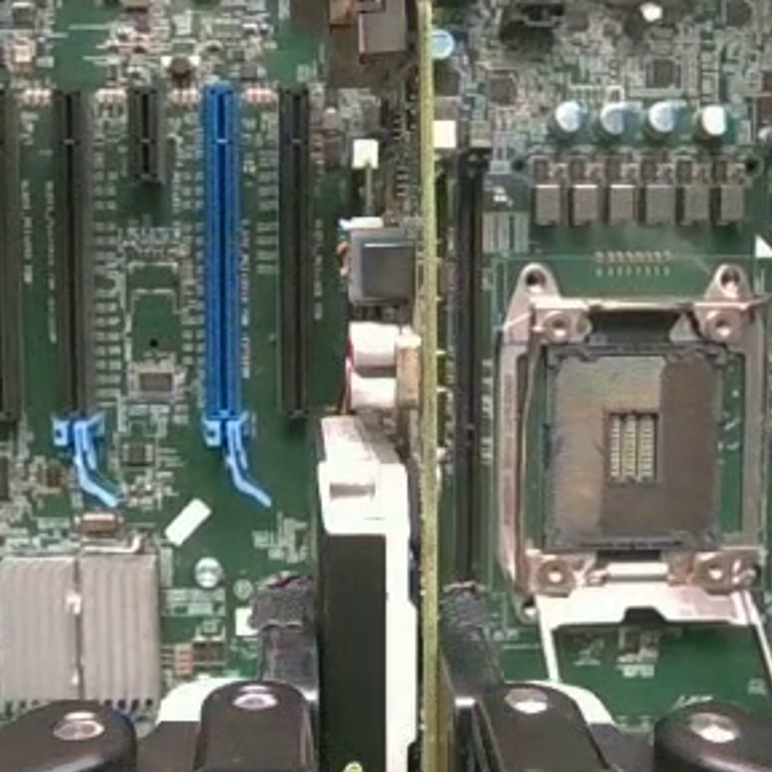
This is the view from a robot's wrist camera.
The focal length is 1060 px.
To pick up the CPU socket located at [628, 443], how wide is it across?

0.077 m

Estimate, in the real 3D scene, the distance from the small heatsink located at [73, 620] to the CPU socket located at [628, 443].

0.163 m

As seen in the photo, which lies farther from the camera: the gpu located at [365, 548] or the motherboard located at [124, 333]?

the motherboard

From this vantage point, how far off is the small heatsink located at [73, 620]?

0.291 m

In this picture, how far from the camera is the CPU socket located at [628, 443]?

0.298 m

